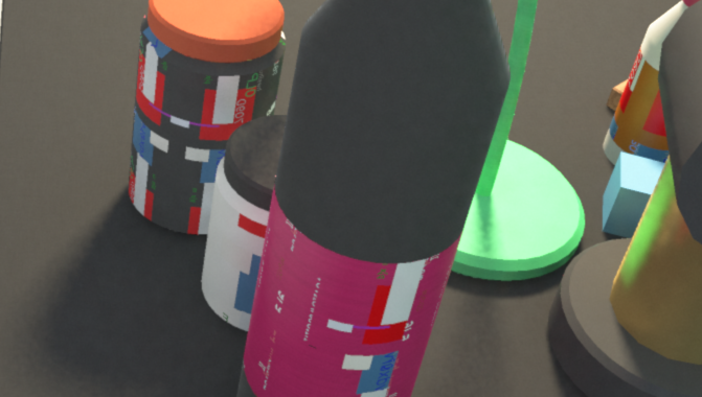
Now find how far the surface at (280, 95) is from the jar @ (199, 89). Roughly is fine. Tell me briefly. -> Around 206 millimeters.
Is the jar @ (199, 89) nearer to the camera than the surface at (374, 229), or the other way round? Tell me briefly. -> The surface at (374, 229), I think.
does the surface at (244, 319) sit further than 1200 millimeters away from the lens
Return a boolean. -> False
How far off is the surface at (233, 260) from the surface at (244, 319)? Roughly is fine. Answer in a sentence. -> That's roughly 39 millimeters.
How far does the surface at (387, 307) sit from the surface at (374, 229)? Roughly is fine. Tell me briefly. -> Close to 48 millimeters.
